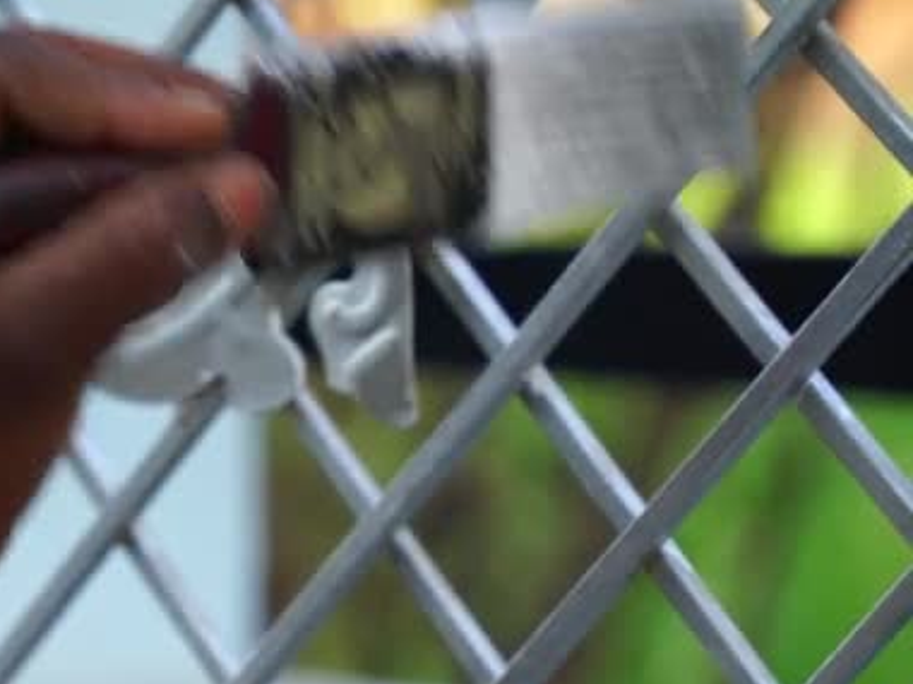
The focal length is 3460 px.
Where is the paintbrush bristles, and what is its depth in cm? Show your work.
Pixel: (613, 104)
Edges: (493, 154), (743, 49)
Size in pixels = sqrt((743 - 493)^2 + (154 - 49)^2) = 271 px
Actual size: about 5.8 cm
Distance from the camera = focal length * actual size / size in pixels = 3460 * 5.8 / 271 = 74.1 cm
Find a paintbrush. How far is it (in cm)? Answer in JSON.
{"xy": [368, 145], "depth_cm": 71.6}
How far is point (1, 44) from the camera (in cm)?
69.6
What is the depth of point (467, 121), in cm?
72.4
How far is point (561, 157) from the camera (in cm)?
74.4
